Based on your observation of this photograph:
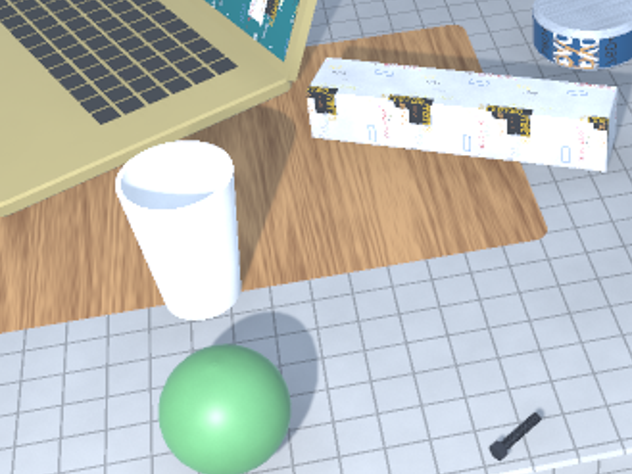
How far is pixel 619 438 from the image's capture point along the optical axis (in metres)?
0.633

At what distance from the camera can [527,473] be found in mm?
626

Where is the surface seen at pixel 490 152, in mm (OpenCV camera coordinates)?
(117, -57, 819)

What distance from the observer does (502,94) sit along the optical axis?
0.809 m

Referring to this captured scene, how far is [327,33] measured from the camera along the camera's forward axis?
0.969m

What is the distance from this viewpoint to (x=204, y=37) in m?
0.960

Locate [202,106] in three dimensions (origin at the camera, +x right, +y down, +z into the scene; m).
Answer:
(-0.080, -0.093, 0.888)

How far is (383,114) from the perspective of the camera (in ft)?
2.719

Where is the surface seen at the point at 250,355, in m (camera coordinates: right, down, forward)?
(-0.032, 0.060, 0.627)

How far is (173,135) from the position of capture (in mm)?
874

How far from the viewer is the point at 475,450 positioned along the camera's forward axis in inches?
25.19

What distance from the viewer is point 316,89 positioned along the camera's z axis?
33.01 inches
